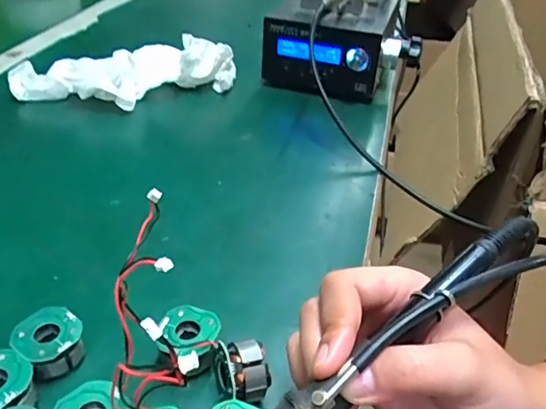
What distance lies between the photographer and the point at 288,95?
0.54 metres

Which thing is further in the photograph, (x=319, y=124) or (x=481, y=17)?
(x=481, y=17)

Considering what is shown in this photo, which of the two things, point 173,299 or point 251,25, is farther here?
point 251,25

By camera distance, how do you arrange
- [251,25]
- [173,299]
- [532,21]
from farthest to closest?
[532,21]
[251,25]
[173,299]

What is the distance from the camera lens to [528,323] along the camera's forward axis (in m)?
0.51

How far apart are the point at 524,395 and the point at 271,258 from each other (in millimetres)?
171

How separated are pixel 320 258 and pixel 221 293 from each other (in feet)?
0.23

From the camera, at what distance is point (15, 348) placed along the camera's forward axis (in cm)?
24.5

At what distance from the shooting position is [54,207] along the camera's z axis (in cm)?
36.5

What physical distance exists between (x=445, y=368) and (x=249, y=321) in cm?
13.2

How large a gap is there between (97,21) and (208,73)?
0.25 metres

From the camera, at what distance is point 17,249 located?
329 millimetres

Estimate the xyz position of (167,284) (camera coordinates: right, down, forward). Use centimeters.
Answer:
(-6.4, 4.9, 31.3)

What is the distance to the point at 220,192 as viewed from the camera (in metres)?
0.39

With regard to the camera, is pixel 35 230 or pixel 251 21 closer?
pixel 35 230

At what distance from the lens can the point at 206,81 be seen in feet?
1.75

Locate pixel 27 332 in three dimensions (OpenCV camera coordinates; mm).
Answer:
(-121, 63, 252)

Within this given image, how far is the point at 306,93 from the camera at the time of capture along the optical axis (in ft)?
1.77

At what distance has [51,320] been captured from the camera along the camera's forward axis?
0.851 ft

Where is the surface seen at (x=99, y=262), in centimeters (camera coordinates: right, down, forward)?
(-10.8, 3.6, 31.8)

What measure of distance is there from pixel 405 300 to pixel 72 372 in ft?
0.55

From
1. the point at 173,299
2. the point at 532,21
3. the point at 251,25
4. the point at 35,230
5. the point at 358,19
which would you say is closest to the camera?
the point at 173,299

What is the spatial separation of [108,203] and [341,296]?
0.22 meters
